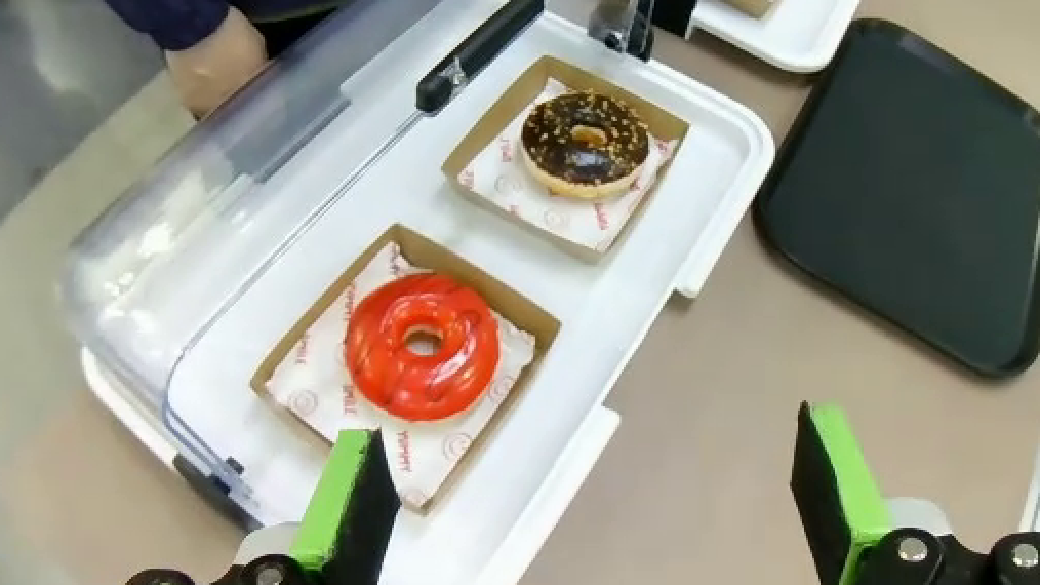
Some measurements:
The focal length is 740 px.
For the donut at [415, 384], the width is 4 inches.
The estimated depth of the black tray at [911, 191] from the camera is 23 inches.
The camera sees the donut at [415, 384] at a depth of 16 inches.
